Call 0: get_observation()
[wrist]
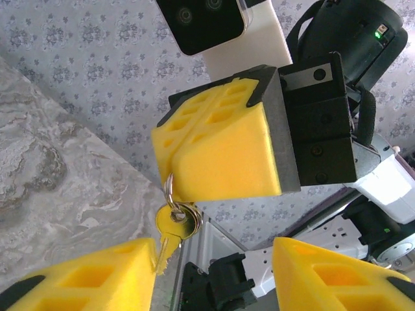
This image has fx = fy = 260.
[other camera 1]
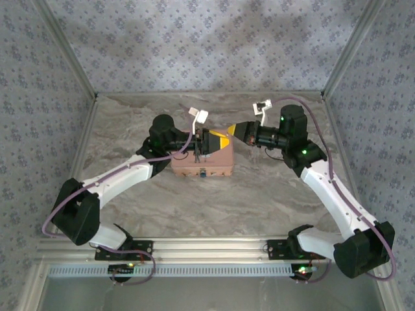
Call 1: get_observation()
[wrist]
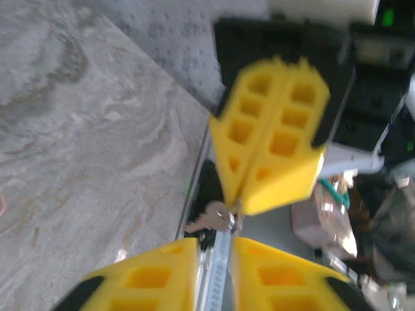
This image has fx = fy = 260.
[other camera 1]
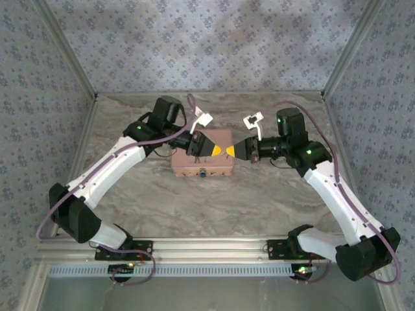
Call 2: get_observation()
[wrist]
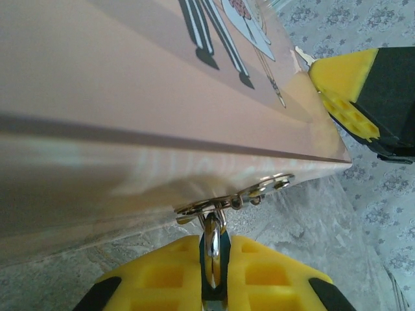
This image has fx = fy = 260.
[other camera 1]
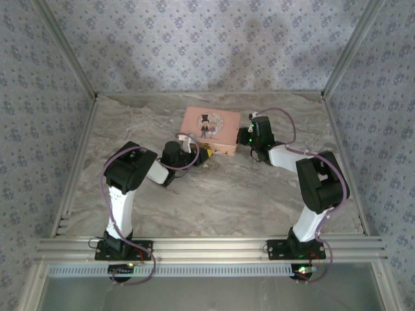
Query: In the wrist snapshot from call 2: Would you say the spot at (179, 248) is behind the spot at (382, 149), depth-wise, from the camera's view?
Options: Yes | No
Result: No
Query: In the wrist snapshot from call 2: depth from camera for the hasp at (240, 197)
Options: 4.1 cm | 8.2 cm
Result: 8.2 cm
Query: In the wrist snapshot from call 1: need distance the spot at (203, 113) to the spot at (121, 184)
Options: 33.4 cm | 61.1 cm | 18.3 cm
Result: 33.4 cm
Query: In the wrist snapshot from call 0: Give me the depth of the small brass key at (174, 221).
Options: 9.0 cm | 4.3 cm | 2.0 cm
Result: 9.0 cm
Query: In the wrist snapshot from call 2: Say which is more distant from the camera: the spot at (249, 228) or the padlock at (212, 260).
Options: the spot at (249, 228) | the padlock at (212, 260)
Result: the spot at (249, 228)
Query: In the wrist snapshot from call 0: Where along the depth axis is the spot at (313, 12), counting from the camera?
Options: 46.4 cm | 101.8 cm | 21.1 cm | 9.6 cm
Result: 21.1 cm
